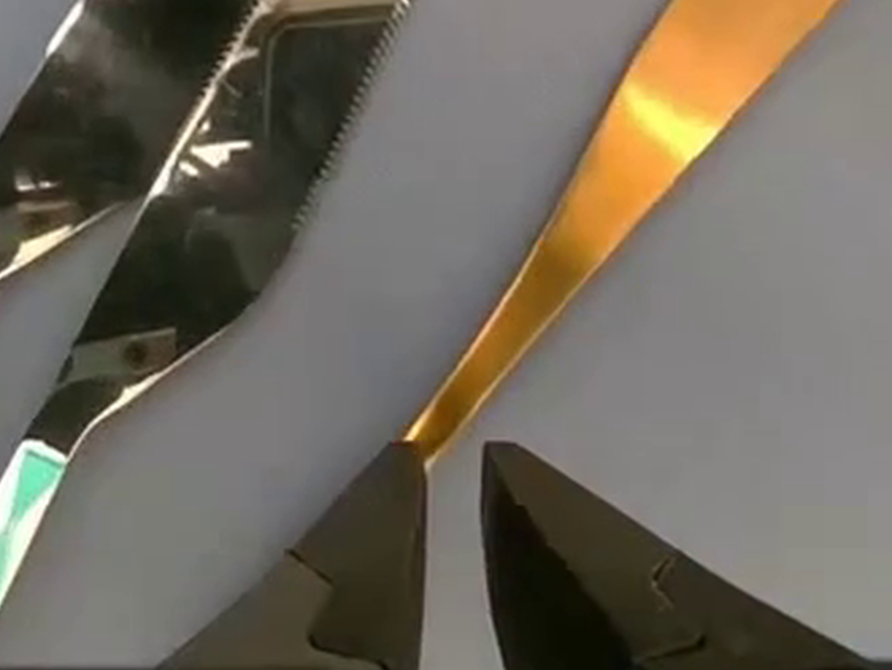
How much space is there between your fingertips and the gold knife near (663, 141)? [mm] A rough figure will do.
approximately 50mm

